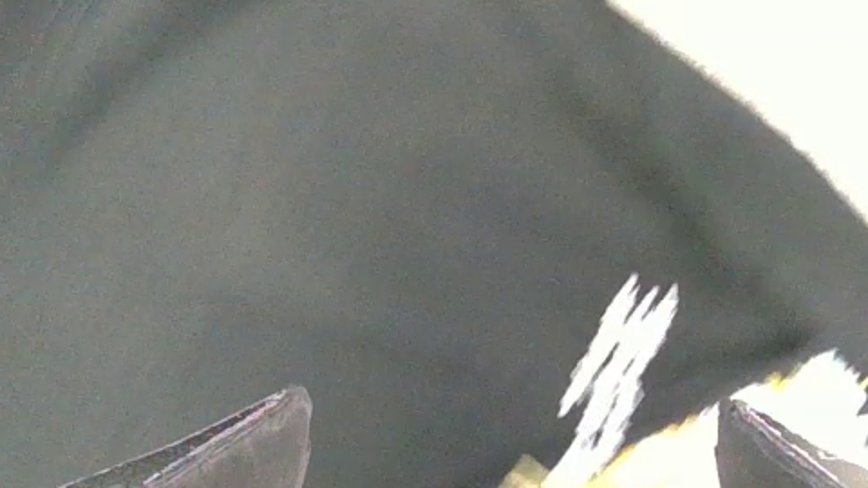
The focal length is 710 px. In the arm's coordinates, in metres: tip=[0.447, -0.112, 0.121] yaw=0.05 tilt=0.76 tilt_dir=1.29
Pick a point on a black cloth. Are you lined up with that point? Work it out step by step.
Black cloth: at (342, 141)
Where the gripper would land, going straight down: (434, 325)
Gap right in the image ≈ -0.030 m
Gap up in the image ≈ 0.063 m
Image right, in the arm's axes = (cos(yaw), sin(yaw)) = (cos(0.05), sin(0.05)) = (0.999, 0.050)
Image up, in the arm's axes = (-sin(yaw), cos(yaw)) = (-0.050, 0.999)
Move = gap right × image right + gap up × image up = -0.030 × (0.999, 0.050) + 0.063 × (-0.050, 0.999) = (-0.033, 0.061) m
Target = tip + move = (0.447, -0.112) + (-0.033, 0.061) = (0.414, -0.051) m
Distance to move = √((-0.033)² + 0.061²) = 0.069 m
Lined up (within 0.02 m)? 0.069 ≥ 0.02, so no
